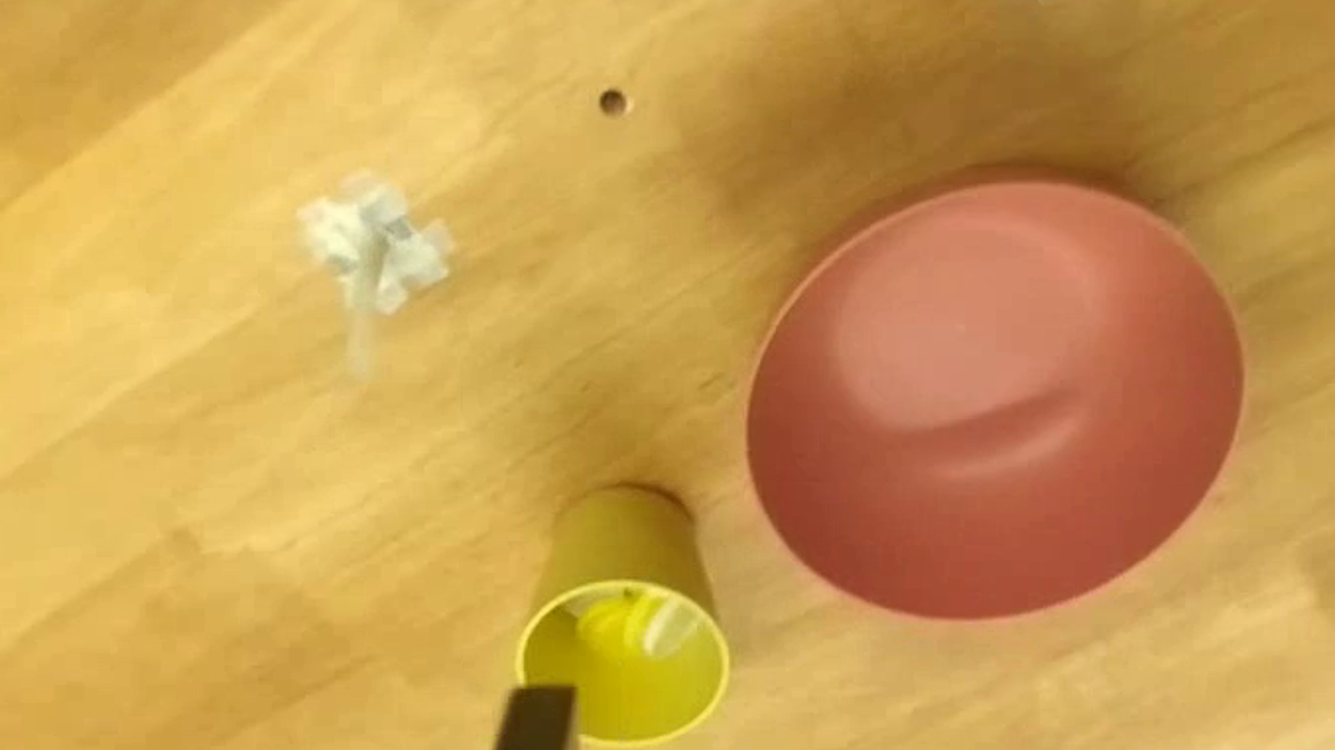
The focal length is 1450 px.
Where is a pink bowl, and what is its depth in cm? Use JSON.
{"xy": [999, 406], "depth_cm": 54.8}
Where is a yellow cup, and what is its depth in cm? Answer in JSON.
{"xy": [627, 540], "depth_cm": 53.1}
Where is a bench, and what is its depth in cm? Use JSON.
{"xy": [14, 343], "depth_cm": 53.9}
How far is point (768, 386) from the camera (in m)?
0.504
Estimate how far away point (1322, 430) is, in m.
0.566
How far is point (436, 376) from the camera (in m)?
0.549
